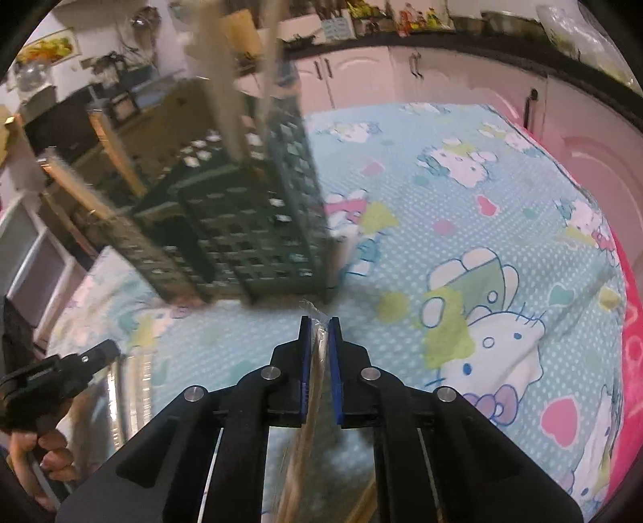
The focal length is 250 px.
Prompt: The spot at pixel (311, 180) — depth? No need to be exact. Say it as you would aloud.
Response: sixteen centimetres

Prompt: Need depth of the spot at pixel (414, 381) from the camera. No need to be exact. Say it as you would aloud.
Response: twelve centimetres

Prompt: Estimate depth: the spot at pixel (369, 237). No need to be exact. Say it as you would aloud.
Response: twenty centimetres

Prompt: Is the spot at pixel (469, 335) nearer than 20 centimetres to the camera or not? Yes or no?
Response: yes

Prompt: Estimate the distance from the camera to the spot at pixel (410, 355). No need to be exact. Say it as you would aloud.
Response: thirteen centimetres

